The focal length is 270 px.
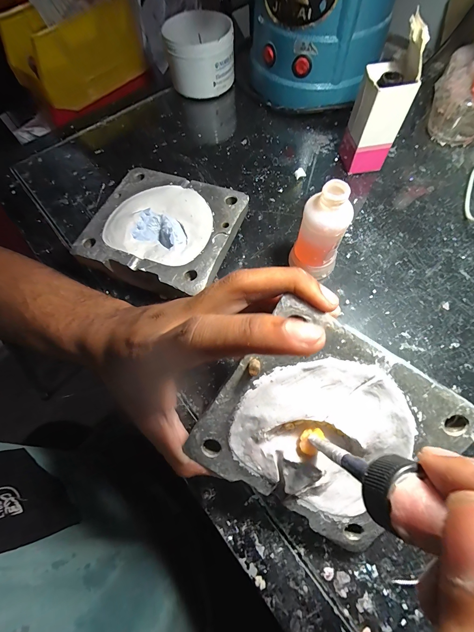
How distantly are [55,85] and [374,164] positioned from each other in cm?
50.5

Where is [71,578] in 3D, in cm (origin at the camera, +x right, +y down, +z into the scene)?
(-12.7, 20.1, 21.1)

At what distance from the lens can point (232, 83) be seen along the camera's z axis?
39.4cm

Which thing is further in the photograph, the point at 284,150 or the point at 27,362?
the point at 27,362

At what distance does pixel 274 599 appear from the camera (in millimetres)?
176

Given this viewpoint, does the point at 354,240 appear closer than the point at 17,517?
No

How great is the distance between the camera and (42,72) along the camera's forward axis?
0.422 metres

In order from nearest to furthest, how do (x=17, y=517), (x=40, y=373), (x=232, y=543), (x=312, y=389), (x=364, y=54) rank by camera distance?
(x=312, y=389)
(x=232, y=543)
(x=17, y=517)
(x=364, y=54)
(x=40, y=373)

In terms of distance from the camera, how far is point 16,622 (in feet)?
0.561

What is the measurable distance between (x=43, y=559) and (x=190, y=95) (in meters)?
0.525

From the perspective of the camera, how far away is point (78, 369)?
1019 mm

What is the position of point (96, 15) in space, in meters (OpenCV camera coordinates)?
(-0.195, -0.418, 0.383)

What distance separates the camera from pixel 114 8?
1.304 ft

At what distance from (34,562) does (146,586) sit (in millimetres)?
109

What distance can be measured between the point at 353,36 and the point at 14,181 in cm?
43.1

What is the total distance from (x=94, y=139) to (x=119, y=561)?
19.95 inches

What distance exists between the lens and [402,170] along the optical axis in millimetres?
322

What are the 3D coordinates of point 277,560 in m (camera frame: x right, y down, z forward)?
(0.027, 0.164, 0.184)

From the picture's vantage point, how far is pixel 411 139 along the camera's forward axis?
34.0 centimetres

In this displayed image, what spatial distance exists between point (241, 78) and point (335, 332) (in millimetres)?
471

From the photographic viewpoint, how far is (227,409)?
6.17 inches

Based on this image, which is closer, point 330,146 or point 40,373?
point 330,146

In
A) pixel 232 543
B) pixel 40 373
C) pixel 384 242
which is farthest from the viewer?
pixel 40 373
